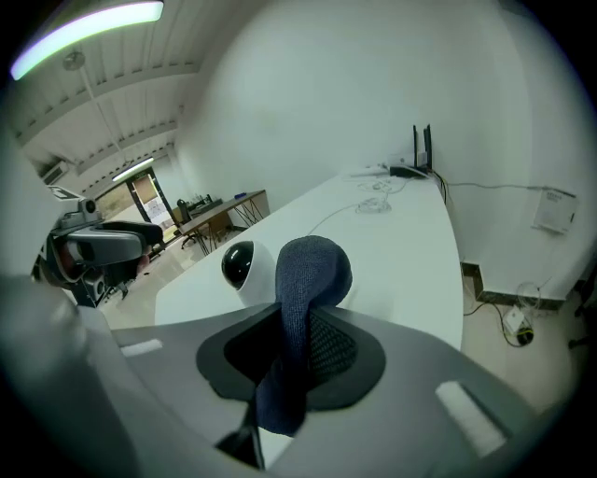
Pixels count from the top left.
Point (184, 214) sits 268.1 centimeters from the camera.
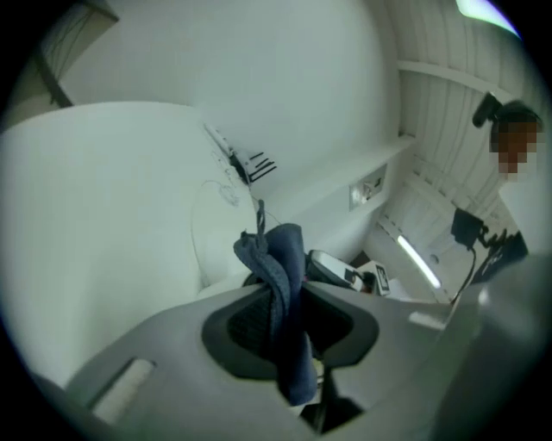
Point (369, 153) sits 114.6 centimeters from the camera.
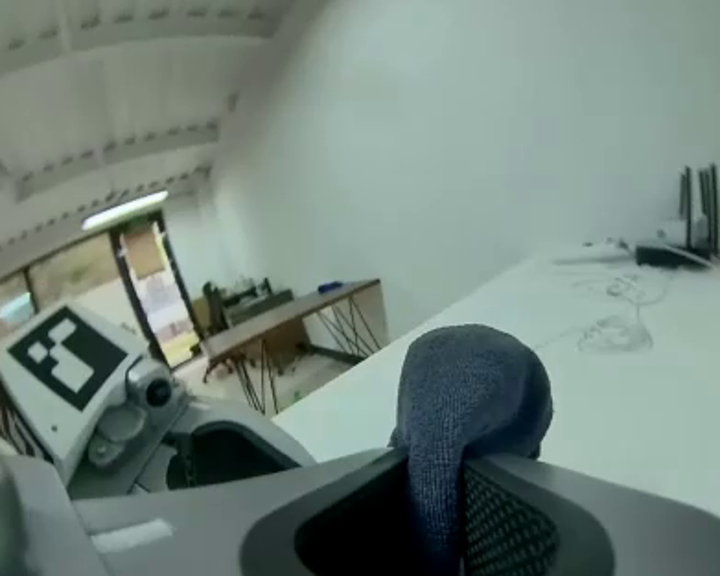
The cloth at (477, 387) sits 8.9 centimeters from the camera.
